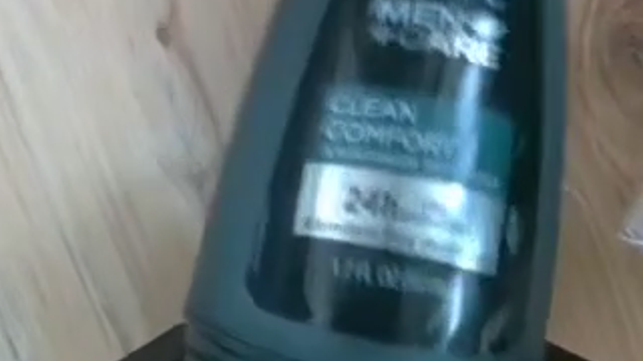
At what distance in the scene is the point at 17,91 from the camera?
0.379ft

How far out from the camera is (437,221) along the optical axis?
75 mm

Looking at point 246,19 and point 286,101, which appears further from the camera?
point 246,19

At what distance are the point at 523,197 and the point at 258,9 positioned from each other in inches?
2.26

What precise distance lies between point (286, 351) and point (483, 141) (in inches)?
1.33

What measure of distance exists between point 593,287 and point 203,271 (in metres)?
0.07

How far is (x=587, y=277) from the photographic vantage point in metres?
0.11

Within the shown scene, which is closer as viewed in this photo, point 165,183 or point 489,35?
point 489,35

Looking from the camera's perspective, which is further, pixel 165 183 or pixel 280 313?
pixel 165 183

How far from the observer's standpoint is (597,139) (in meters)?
0.11

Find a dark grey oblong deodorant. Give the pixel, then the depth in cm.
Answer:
(386,171), 7.6 cm

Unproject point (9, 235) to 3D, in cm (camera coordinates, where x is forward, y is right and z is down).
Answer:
(11.7, -5.8, 1.0)

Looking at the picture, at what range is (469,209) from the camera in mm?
77

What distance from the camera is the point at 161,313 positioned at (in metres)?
0.12

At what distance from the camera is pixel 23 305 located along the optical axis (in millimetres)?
118

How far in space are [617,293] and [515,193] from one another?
47 millimetres

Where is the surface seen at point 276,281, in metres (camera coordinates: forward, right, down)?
(0.076, -0.005, 0.012)

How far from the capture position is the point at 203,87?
0.374 ft
